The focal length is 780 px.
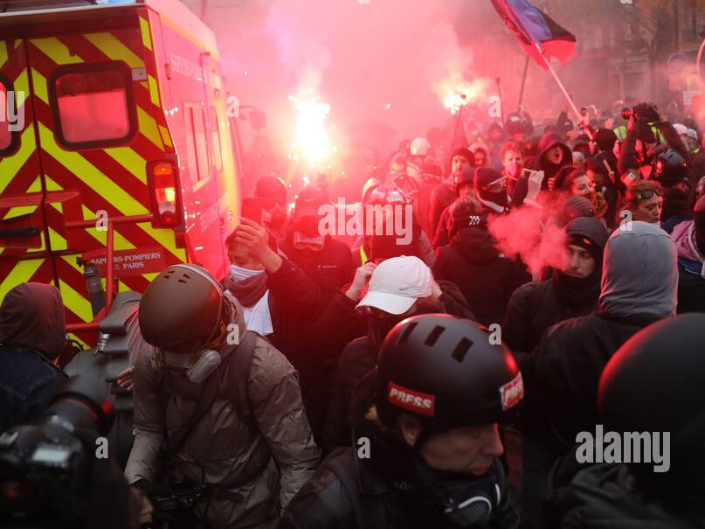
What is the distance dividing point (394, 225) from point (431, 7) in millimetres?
29024

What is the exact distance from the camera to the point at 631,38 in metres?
46.4

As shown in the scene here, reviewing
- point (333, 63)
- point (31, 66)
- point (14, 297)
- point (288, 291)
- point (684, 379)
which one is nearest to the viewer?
point (684, 379)

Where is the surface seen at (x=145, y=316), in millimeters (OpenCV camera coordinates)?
(-777, 194, 2930)

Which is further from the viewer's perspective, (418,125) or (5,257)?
(418,125)

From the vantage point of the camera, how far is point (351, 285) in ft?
13.9

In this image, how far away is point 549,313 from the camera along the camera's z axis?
3.99 metres

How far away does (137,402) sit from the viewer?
321 centimetres

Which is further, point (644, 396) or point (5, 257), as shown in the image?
point (5, 257)

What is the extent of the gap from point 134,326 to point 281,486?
3.67 ft

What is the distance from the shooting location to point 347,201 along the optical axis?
33.3ft

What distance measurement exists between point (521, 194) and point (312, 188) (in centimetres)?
278

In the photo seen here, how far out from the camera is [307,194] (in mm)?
5200

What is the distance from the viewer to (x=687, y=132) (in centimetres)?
975

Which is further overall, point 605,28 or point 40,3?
point 605,28

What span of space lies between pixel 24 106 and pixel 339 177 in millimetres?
7729

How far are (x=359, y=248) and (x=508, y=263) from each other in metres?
1.53

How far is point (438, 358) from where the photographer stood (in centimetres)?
212

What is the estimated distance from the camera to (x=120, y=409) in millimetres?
3567

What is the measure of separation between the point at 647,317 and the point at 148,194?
12.1 ft

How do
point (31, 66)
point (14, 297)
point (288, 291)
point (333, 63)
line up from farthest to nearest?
point (333, 63)
point (31, 66)
point (288, 291)
point (14, 297)

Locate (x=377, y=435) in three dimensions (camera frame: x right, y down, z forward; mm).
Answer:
(72, 488, 2211)

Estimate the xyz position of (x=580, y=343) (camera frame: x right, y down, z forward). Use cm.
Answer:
(93, 32, 315)
